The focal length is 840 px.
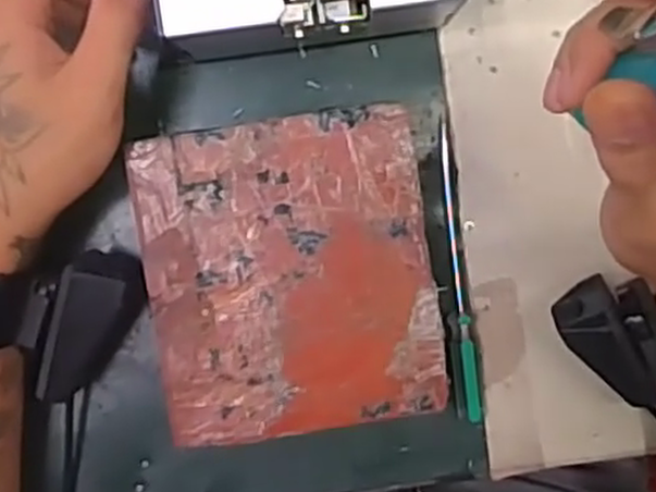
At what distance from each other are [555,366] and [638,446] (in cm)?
6.1

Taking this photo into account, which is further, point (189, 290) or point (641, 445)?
point (641, 445)

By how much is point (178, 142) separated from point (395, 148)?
9.7 cm

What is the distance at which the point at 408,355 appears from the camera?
0.386 metres

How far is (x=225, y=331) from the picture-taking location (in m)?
0.386

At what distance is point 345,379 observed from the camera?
38.8cm

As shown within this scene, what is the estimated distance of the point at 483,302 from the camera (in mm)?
424

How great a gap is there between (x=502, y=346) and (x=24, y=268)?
232mm

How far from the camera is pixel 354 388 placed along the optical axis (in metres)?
0.389

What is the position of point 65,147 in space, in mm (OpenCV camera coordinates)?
(-109, -41, 357)

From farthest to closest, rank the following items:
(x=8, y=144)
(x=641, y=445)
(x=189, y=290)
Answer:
(x=641, y=445) > (x=189, y=290) > (x=8, y=144)

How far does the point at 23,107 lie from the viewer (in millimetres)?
348

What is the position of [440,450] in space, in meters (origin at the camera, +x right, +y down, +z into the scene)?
(0.057, 0.104, 0.426)

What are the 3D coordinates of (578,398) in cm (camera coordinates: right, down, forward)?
(12.9, 7.9, 42.7)

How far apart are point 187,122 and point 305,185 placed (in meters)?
0.080

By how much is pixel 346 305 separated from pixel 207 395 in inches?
3.02

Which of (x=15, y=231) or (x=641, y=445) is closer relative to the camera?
(x=15, y=231)

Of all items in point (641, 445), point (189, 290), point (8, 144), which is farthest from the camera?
point (641, 445)

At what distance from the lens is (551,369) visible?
426mm

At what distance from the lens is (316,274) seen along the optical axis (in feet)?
1.263

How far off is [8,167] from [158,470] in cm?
17.3

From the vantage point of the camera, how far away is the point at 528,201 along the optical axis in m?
0.420

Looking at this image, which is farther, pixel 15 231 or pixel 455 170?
pixel 455 170
